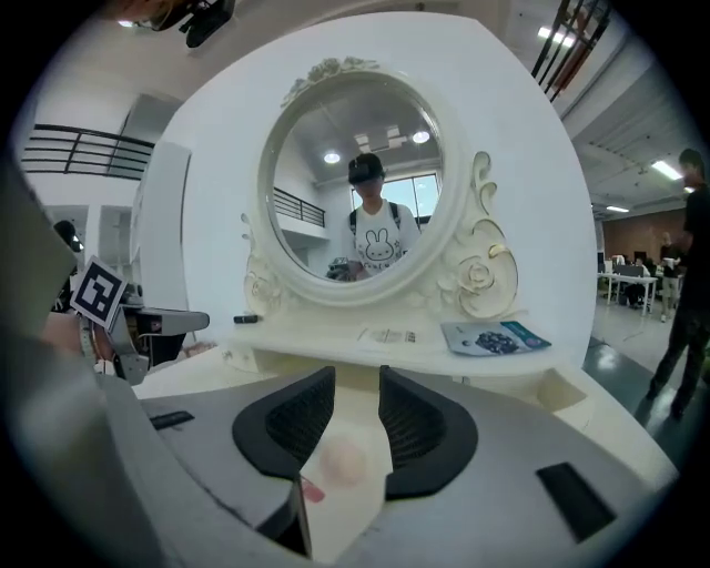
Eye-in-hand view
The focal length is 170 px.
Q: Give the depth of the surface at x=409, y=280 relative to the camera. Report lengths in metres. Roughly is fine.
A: 0.28 metres.
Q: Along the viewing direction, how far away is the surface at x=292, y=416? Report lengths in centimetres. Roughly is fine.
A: 6 centimetres.
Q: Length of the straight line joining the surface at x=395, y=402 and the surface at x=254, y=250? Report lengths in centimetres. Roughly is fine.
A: 47 centimetres.
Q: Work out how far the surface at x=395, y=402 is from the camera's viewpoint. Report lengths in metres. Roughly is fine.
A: 0.08 metres.
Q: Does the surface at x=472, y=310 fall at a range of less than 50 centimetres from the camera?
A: Yes.
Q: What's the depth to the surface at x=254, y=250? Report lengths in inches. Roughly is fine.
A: 16 inches.
